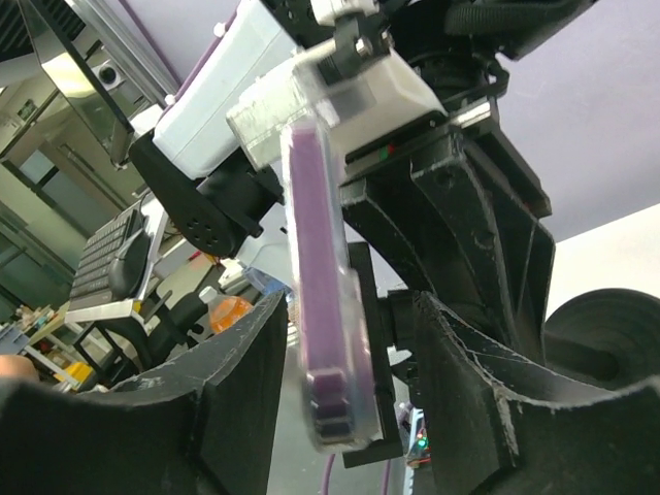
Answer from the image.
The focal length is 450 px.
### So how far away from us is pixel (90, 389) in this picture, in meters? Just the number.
2.619

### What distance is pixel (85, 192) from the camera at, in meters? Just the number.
5.031

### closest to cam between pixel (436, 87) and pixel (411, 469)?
pixel (436, 87)

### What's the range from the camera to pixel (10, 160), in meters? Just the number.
4.674

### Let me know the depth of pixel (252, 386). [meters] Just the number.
0.096

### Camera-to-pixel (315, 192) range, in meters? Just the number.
0.103

